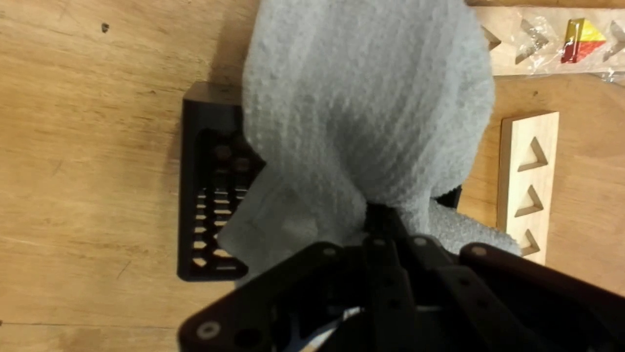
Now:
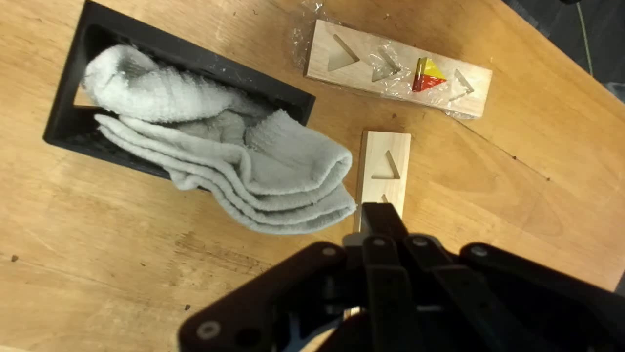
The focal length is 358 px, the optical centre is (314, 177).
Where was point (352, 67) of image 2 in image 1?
[493, 53]
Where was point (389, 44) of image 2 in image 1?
[536, 14]
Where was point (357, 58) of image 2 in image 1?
[498, 41]
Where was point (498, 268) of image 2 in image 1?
on the gripper
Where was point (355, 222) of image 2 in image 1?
[499, 218]
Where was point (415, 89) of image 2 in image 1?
[568, 60]
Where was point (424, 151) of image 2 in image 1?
[568, 125]
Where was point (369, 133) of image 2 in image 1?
[513, 123]
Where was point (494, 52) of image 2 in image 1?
out of view
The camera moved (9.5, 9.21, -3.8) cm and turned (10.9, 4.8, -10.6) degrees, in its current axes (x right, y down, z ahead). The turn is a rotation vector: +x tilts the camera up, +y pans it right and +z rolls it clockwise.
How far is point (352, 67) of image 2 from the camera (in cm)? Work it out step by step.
Match in image 1: (493, 53)
Lens distortion: small
With the camera's turn undone = (493, 53) rotated by (-10.9, -4.8, 10.6) degrees = (463, 157)
Disparity in x = 463 - 352 = 111 px
Pixels from centre = 463 - 314 = 149 px
Depth = (focal length · move right - pixels from centre · move ahead) / disparity = (358 · 9.5 - 149 · (-3.8)) / 111 = (3401 - (-566.2)) / 111 = 3967.2 / 111 = 35.7 cm
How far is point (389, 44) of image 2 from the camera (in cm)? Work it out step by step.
Match in image 1: (536, 14)
Lens distortion: small
With the camera's turn undone = (536, 14) rotated by (-10.9, -4.8, 10.6) degrees = (504, 131)
Disparity in x = 504 - 389 = 115 px
Pixels from centre = 504 - 314 = 190 px
Depth = (focal length · move right - pixels from centre · move ahead) / disparity = (358 · 9.5 - 190 · (-3.8)) / 115 = (3401 - (-722)) / 115 = 4123 / 115 = 35.9 cm
